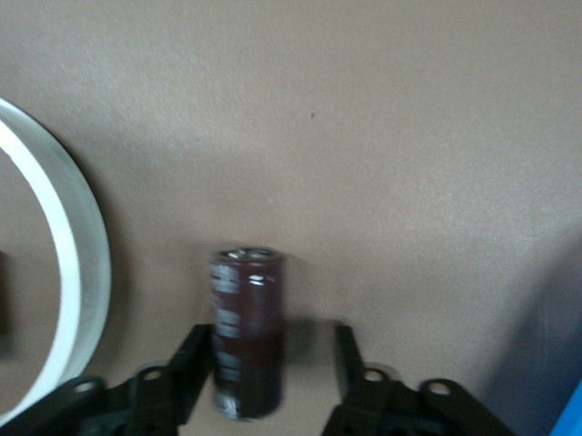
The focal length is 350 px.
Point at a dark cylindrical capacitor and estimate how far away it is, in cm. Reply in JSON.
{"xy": [246, 331], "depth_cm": 13.0}
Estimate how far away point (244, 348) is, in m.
0.131
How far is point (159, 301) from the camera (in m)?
0.156
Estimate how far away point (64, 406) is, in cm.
9.7
